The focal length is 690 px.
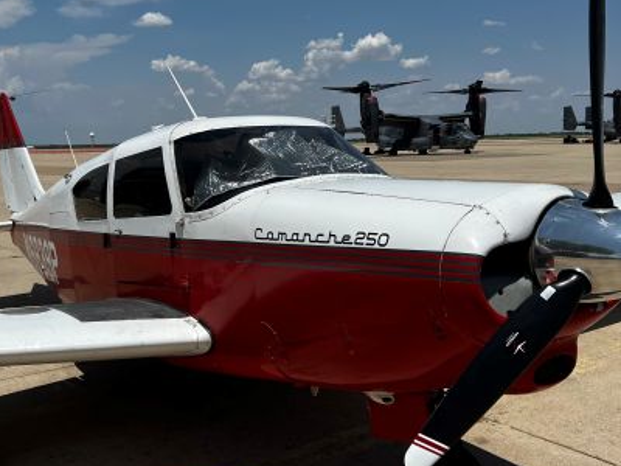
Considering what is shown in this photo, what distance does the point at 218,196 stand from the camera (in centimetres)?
460

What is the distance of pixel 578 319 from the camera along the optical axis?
11.0 ft

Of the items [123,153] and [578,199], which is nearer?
[578,199]

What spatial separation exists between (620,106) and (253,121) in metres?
73.7

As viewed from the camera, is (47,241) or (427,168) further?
(427,168)

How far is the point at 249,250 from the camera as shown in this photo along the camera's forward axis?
4.21 m

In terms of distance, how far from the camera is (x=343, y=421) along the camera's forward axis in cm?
518

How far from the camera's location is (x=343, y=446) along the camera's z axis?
4.77 m

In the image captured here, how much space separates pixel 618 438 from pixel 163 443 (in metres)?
3.13

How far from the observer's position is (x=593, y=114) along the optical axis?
3.50 metres

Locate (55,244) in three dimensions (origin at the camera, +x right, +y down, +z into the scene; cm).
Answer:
(-251, 11, 673)

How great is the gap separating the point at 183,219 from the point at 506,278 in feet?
7.45

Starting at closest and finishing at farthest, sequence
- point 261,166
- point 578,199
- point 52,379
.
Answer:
point 578,199 < point 261,166 < point 52,379

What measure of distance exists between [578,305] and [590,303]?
0.07 metres

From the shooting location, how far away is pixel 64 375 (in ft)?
21.5

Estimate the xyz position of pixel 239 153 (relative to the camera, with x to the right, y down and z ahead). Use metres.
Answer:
(-0.49, -0.56, 4.81)

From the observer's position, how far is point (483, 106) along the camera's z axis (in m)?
64.8

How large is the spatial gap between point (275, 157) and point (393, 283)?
63.9 inches

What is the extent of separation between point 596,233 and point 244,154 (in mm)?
2449

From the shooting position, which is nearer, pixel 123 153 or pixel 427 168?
pixel 123 153

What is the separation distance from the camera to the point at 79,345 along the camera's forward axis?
4223 mm

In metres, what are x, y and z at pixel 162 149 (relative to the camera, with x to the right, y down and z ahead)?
(-1.08, -0.60, 5.02)

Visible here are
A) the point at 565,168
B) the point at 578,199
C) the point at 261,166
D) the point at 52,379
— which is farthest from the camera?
the point at 565,168
